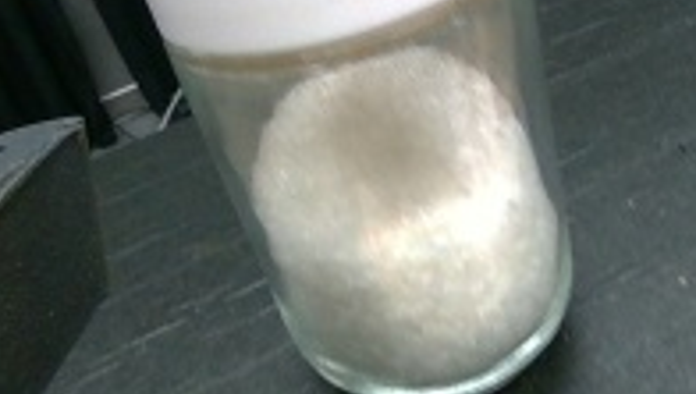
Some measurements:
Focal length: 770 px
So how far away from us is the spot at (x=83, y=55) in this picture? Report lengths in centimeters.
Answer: Roughly 226.3 cm.
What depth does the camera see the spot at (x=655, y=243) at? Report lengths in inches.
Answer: 7.8 in, roughly.
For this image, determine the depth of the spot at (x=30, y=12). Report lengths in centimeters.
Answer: Its depth is about 215.2 cm.
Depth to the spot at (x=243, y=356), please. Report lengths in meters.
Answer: 0.212 m or so.
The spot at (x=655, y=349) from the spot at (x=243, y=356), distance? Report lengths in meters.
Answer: The distance is about 0.105 m.
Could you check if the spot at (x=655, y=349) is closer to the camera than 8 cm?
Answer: No.
